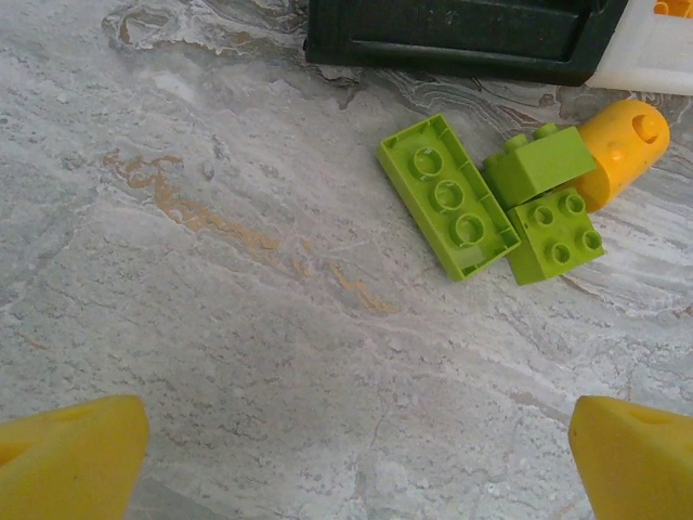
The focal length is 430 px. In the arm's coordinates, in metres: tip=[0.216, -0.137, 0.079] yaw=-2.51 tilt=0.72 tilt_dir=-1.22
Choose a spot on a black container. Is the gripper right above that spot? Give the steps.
Black container: at (455, 38)
Spot straight below the gripper: (314, 398)
Offset right in the image ≈ 0.045 m
Offset up in the image ≈ 0.132 m
Image right, in the arm's axes = (cos(yaw), sin(yaw)) = (cos(-2.51), sin(-2.51)) = (-0.807, -0.590)
Image up, in the arm's axes = (-sin(yaw), cos(yaw)) = (0.590, -0.807)
Move = offset right × image right + offset up × image up = 0.045 × (-0.807, -0.590) + 0.132 × (0.590, -0.807) = (0.042, -0.133) m
Goal = tip + move = (0.216, -0.137) + (0.042, -0.133) = (0.258, -0.270) m
Distance to move = √(0.042² + (-0.133)²) = 0.139 m
Lined up (within 0.02 m)? 0.139 ≥ 0.02, so no
